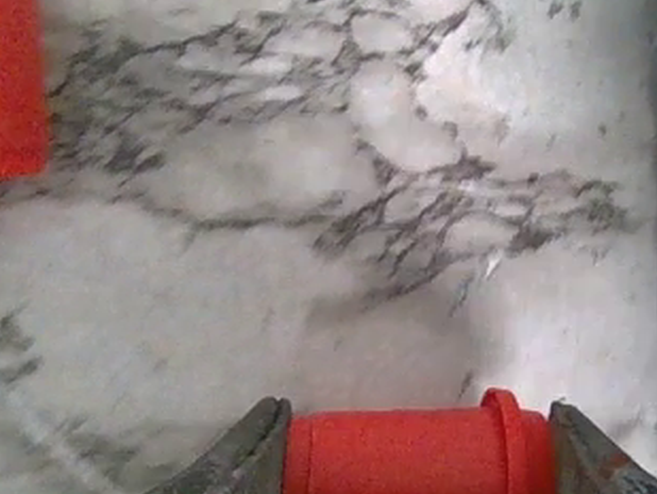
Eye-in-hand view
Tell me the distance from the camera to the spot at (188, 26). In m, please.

Roughly 0.161 meters from the viewpoint.

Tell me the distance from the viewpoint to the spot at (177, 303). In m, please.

Roughly 0.156 meters.

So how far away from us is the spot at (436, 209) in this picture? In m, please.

Estimated at 0.166 meters.

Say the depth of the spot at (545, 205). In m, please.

About 0.170 meters.

